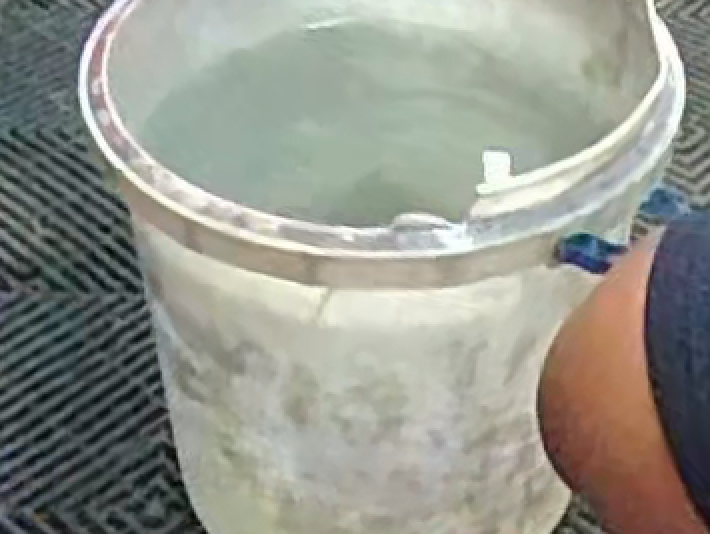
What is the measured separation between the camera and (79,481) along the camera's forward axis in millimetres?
904

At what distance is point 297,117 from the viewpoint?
852 mm

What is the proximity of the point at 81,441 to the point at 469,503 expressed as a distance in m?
0.299

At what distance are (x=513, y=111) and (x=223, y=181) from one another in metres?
0.182

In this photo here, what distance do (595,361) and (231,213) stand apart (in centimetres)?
20.2

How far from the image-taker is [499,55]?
83.0 cm

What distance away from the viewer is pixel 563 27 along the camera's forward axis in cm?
79.9

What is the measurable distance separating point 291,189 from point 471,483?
224 mm

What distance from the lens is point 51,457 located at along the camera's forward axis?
92.3cm

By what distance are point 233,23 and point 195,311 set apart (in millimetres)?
213

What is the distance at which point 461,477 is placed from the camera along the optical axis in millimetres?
740

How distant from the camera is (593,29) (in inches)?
30.34

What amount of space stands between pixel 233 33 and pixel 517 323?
0.273m

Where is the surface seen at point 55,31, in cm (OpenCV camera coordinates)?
(-28.1, -22.2, 130.6)

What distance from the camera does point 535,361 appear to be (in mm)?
702

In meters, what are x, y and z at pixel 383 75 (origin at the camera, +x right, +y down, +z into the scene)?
(0.017, -0.118, 0.848)

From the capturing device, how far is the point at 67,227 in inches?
42.87

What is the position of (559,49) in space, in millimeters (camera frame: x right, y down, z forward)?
(119, -127, 807)
